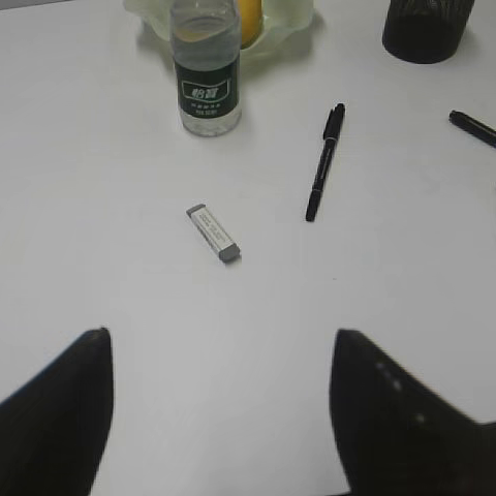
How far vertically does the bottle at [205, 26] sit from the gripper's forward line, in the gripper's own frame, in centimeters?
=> 8 cm up
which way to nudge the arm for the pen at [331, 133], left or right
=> right
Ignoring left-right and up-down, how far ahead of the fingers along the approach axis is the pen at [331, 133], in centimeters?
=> about 37 cm
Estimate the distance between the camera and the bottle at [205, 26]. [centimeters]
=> about 40 cm
